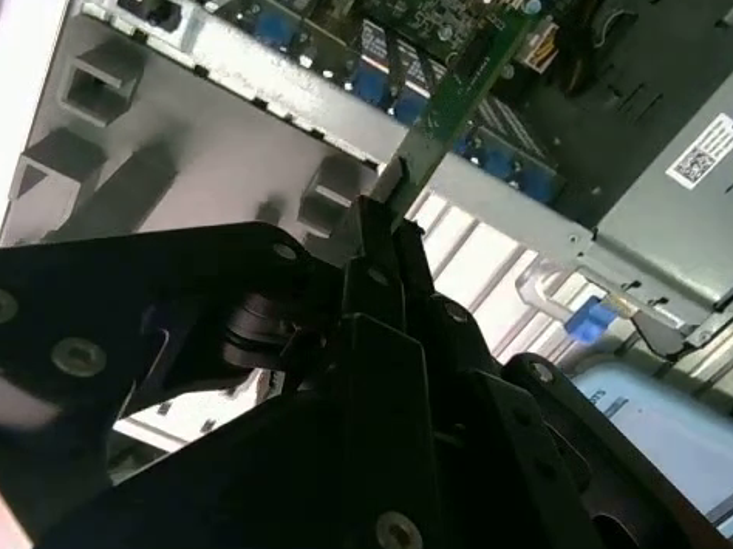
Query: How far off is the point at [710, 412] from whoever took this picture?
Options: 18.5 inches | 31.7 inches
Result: 18.5 inches
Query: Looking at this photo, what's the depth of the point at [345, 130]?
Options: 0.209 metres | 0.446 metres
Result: 0.209 metres
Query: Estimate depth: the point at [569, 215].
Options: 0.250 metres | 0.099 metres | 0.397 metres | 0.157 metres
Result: 0.250 metres
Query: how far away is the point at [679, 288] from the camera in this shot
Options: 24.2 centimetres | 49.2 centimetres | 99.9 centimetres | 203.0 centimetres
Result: 24.2 centimetres
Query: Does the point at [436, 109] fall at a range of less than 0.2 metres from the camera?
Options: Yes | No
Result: Yes
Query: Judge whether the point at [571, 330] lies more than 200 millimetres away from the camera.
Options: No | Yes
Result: Yes
